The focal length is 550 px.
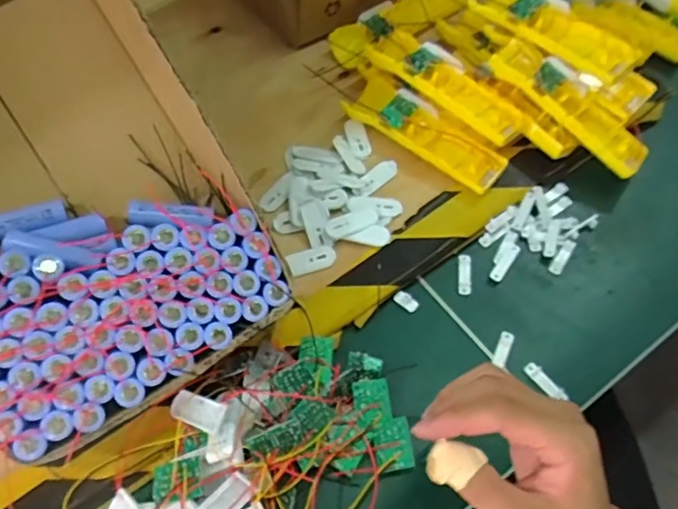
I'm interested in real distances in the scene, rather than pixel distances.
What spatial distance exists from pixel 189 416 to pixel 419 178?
0.287m

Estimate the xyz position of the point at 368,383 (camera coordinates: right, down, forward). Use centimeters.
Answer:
(2.2, 9.6, 41.2)

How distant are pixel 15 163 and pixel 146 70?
0.123 meters

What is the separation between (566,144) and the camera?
51.1cm

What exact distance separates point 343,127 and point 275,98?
9.1cm

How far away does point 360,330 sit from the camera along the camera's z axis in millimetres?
450

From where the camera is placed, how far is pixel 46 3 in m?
0.437

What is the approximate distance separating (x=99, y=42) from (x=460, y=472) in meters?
0.410

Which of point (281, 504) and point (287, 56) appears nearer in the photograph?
point (281, 504)

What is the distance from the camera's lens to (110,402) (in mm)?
353

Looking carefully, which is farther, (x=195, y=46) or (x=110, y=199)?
(x=195, y=46)

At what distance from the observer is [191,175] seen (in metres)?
0.440

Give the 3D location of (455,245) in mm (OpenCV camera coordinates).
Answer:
(100, -8, 476)

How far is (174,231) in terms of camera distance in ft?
1.231

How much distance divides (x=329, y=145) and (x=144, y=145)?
0.559 feet

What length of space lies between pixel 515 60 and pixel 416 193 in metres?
0.150

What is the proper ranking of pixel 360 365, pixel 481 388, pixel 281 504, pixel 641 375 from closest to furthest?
1. pixel 481 388
2. pixel 281 504
3. pixel 360 365
4. pixel 641 375

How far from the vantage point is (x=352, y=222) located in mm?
481

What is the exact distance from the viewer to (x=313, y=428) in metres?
0.389

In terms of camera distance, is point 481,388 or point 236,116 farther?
point 236,116

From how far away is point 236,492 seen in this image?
36.1 centimetres

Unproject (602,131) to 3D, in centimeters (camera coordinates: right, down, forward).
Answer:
(24.2, -11.3, 50.8)

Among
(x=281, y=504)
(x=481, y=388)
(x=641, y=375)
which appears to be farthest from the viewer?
(x=641, y=375)
